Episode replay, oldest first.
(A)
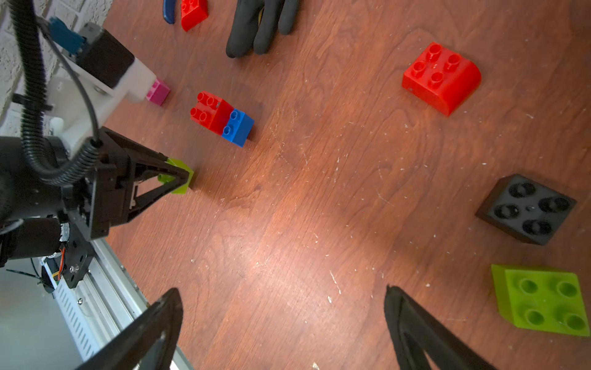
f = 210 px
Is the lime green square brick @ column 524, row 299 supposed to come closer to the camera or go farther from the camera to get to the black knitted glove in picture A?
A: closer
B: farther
B
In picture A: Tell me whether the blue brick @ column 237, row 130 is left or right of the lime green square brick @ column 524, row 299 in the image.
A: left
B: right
A
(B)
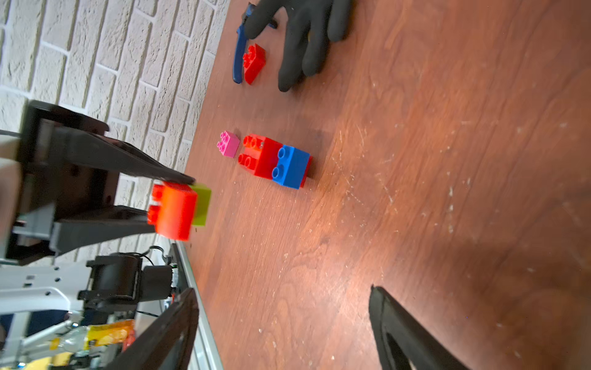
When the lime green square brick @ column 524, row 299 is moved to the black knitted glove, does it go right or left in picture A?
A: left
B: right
A
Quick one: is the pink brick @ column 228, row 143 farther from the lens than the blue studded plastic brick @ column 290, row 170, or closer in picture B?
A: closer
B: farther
B
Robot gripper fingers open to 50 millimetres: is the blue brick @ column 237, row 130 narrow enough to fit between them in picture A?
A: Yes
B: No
A
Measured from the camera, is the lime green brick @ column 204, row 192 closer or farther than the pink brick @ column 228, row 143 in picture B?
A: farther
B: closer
B
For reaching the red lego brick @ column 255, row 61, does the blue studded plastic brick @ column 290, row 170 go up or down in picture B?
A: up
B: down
A
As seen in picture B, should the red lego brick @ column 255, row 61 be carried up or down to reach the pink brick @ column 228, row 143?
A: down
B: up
A
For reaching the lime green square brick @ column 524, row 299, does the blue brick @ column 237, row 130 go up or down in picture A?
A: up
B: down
B
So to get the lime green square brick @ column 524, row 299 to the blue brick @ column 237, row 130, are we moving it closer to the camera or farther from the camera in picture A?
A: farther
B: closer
A
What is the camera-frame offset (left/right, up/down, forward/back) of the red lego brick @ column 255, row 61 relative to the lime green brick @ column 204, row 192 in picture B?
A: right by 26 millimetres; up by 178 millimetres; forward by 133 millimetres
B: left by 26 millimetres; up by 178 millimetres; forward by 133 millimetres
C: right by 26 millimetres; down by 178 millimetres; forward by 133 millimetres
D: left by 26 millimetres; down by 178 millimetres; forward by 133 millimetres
A
